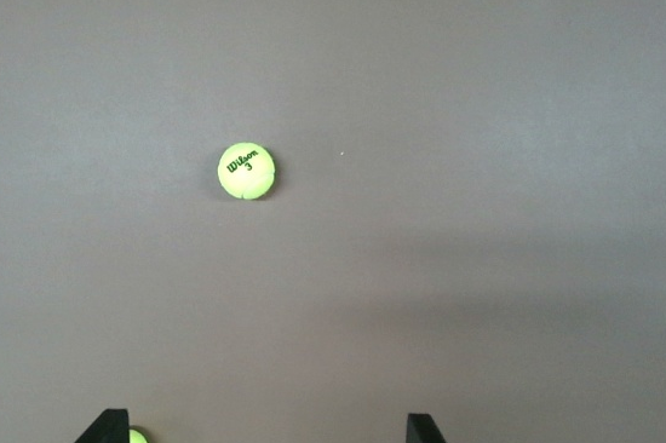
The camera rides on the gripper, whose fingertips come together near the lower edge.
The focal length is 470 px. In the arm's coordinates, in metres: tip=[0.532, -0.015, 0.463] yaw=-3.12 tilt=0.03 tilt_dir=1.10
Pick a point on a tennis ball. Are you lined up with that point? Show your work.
Tennis ball: at (247, 168)
Spot straight below the gripper: (295, 268)
Gap right in the image ≈ -0.052 m
Gap up in the image ≈ 0.126 m
Image right, in the arm's axes = (cos(yaw), sin(yaw)) = (cos(-3.12), sin(-3.12)) = (-1.000, -0.022)
Image up, in the arm's axes = (-sin(yaw), cos(yaw)) = (0.022, -1.000)
Move = gap right × image right + gap up × image up = -0.052 × (-1.000, -0.022) + 0.126 × (0.022, -1.000) = (0.055, -0.125) m
Goal = tip + move = (0.532, -0.015) + (0.055, -0.125) = (0.587, -0.140) m
Length of the move = √(0.055² + (-0.125)²) = 0.137 m
Lined up (within 0.02 m)? 0.137 ≥ 0.02, so no
